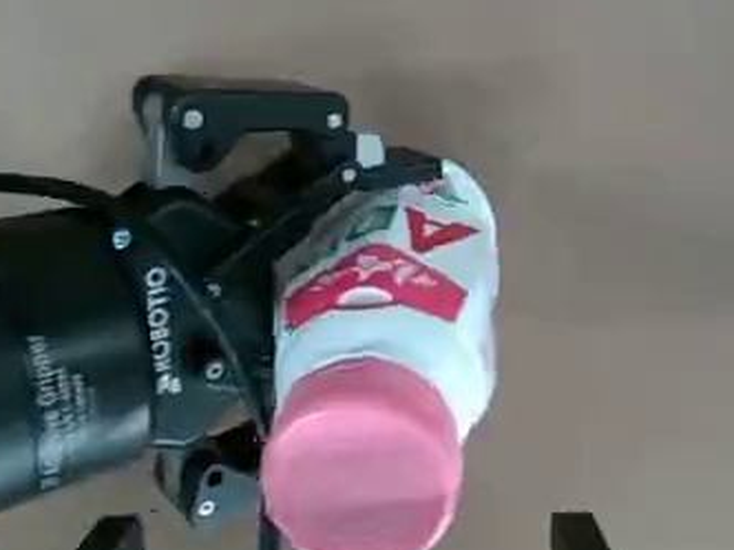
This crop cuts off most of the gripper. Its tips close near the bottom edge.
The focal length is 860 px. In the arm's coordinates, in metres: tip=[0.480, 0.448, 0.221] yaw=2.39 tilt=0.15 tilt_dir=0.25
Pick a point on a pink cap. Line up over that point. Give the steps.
Pink cap: at (363, 471)
Where the gripper would land: (363, 494)
Gap right in the picture ~ -0.001 m
Gap up in the picture ~ 0.005 m
Picture right, in the arm's axes = (cos(yaw), sin(yaw)) = (cos(2.39), sin(2.39)) = (-0.731, 0.683)
Picture up, in the arm's axes = (-sin(yaw), cos(yaw)) = (-0.683, -0.731)
Move = gap right * picture right + gap up * picture up = -0.001 * (-0.731, 0.683) + 0.005 * (-0.683, -0.731) = (-0.003, -0.004) m
Target = tip + move = (0.480, 0.448) + (-0.003, -0.004) = (0.477, 0.444) m
Distance to move = sqrt((-0.003)**2 + (-0.004)**2) = 0.005 m
Lined up to begin with (within 0.02 m)? 0.005 < 0.02, so yes
